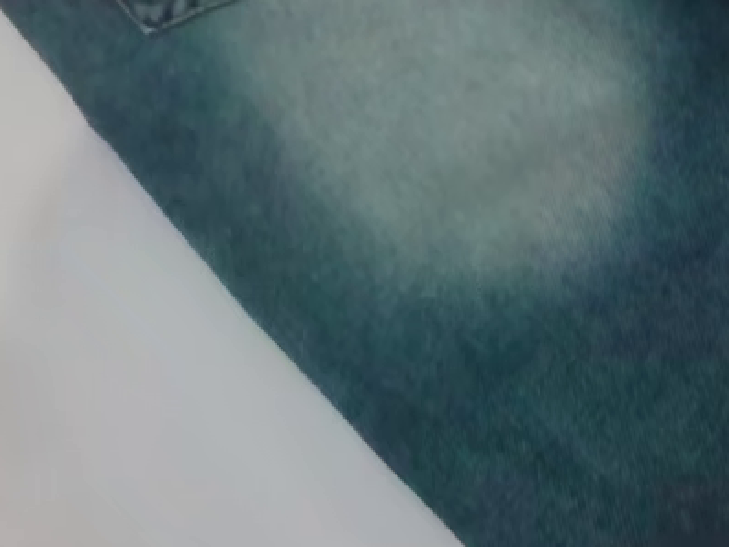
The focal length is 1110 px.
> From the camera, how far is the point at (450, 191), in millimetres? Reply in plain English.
From where the picture was taken, the point at (450, 191) is about 270 mm away.
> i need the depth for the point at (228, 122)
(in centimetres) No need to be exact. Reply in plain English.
From the lens, the point at (228, 122) is about 31 cm away.
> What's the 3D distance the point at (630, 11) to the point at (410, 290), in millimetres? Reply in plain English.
Measured in 3D, the distance from the point at (630, 11) to the point at (410, 290) is 85 mm.
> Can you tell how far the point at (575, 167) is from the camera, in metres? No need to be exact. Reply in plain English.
In camera coordinates, the point at (575, 167) has a depth of 0.26 m.
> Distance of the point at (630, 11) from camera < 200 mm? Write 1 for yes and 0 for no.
0
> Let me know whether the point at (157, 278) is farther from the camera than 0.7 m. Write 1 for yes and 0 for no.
0
